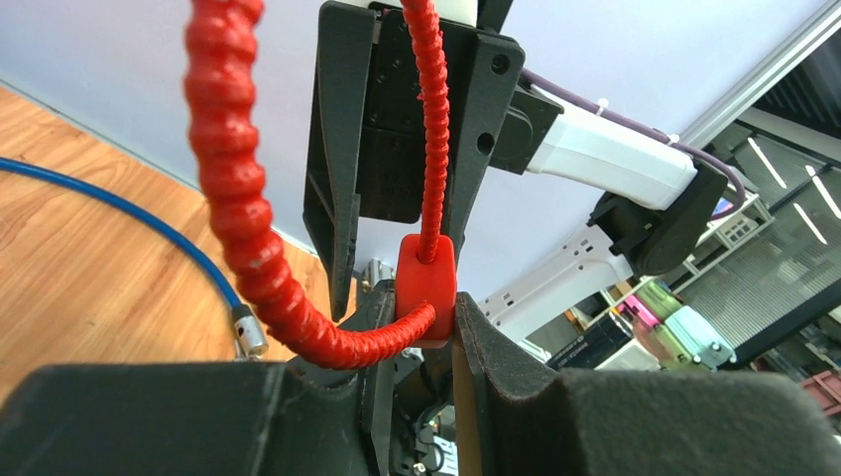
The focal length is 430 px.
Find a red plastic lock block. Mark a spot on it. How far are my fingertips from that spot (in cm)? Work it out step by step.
Where the fingertips would meet: pixel (426, 295), depth ≈ 14.9 cm
Red plastic lock block: pixel (424, 282), depth ≈ 13.0 cm
Ahead = object depth - fingertip depth = 13.0 - 14.9 = -1.9 cm
Right of the fingertips ≈ 0.0 cm
Down from the fingertips ≈ -0.6 cm
Total distance = sqrt(ahead^2 + right^2 + down^2) = sqrt((-1.9)^2 + 0.0^2 + (-0.6)^2) = 2.0 cm
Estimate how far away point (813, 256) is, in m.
3.616
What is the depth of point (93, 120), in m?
0.618
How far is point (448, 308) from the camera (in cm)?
12.8
